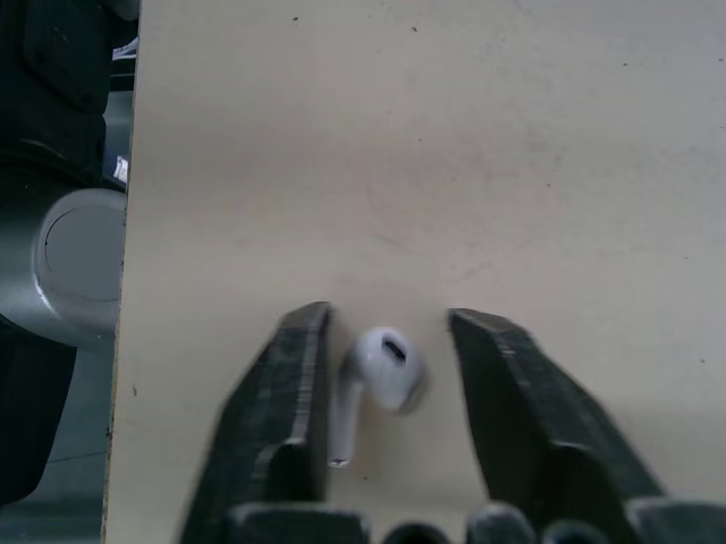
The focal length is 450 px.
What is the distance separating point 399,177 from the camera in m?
0.109

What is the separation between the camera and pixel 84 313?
0.771ft

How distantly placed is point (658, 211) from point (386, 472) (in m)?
0.089

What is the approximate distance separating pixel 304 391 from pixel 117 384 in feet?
0.186

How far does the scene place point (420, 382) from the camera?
0.313 feet

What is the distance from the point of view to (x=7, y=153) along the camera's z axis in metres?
0.228

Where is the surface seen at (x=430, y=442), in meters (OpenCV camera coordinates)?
(0.013, 0.035, 0.091)

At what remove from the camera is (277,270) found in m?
0.103

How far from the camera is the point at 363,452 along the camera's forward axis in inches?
3.58

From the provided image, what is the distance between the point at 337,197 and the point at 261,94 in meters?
0.036

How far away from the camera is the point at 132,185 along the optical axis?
110 mm

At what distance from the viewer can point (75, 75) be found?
0.820 feet

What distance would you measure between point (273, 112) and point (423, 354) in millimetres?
71

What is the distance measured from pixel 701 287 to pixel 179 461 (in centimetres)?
12.3

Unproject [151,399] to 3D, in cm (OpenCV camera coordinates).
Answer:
(-4.7, 2.8, 9.6)

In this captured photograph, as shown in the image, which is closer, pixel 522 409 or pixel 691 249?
pixel 522 409

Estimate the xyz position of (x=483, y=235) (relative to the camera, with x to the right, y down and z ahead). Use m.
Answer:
(0.028, -0.009, 0.105)

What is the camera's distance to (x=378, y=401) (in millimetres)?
94

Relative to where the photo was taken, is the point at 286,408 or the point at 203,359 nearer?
the point at 286,408

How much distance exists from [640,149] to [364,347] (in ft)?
0.280
